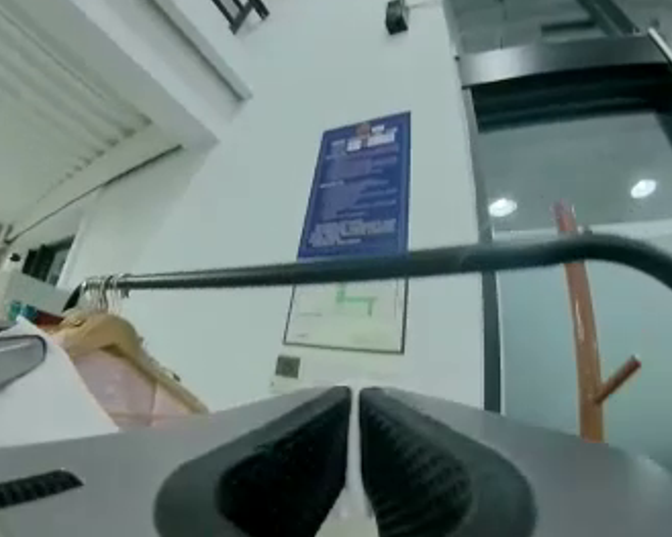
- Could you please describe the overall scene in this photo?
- This is an indoor view looking upwards past a dark gripper at a white wall with a poster on it. A black clothes rail with hangers crosses the view, and there is a glass area with dark framing on the right. A wooden post with a peg stands in front of the glass.
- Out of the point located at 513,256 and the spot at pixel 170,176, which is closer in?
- the point located at 513,256
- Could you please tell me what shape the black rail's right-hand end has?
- It curves downwards in a rounded bend.
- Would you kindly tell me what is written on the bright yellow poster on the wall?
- The poster is blue, not yellow, and its text is too blurry to read.
